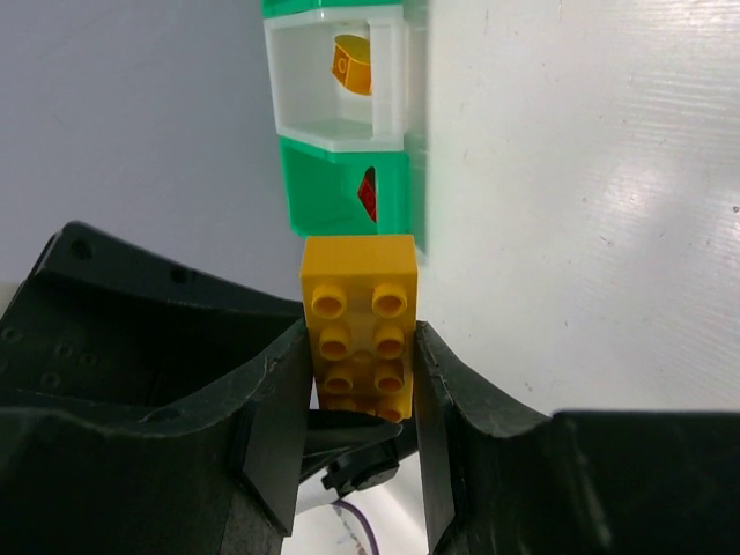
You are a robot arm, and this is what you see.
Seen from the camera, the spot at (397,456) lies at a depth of 0.52 m.
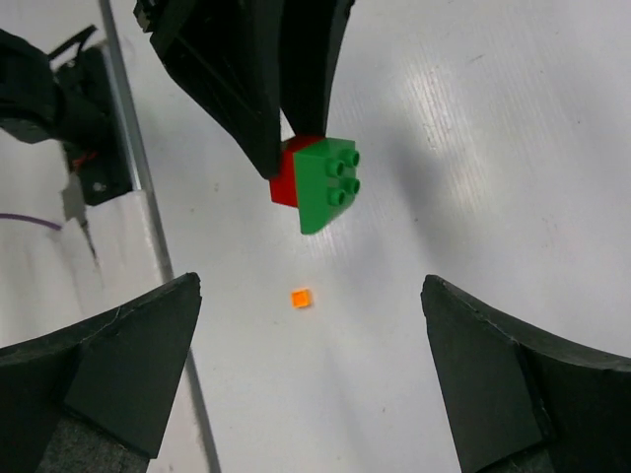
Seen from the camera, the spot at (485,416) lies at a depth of 0.09 m.
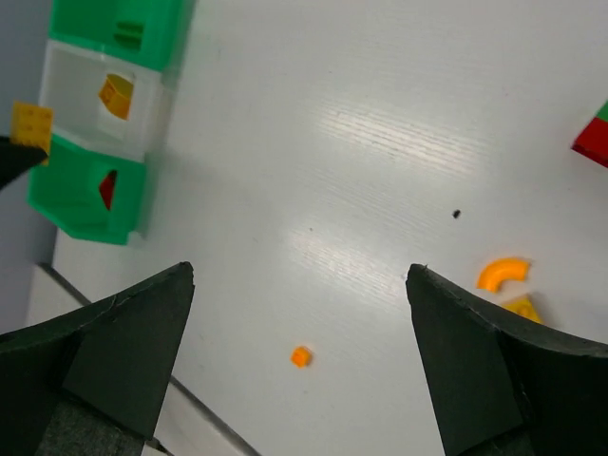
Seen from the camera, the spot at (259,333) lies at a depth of 0.44 m.
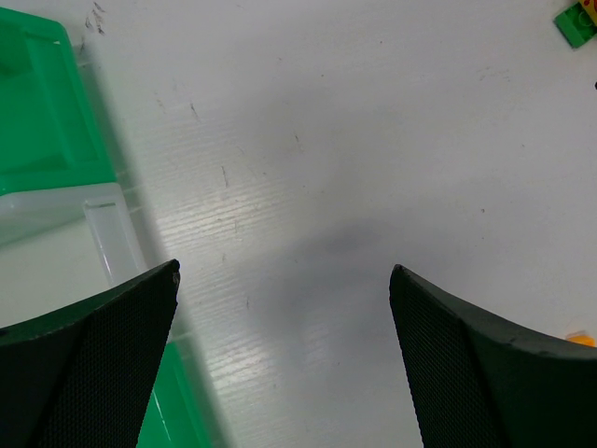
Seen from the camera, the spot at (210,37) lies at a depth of 0.29 m.
